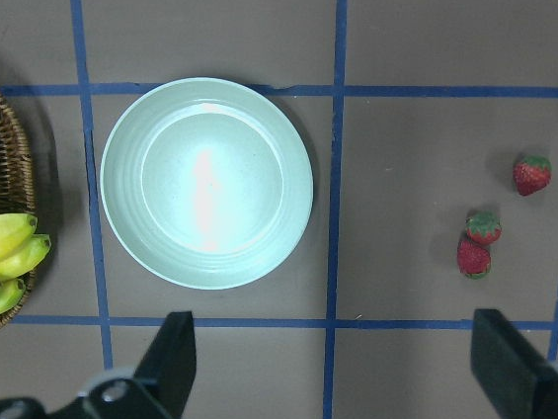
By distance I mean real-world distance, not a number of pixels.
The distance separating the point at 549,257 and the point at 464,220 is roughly 98mm.
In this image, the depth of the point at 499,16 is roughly 406mm.
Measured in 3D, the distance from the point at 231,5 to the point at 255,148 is 129mm.
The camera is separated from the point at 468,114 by 429mm.
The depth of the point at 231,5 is 416mm.
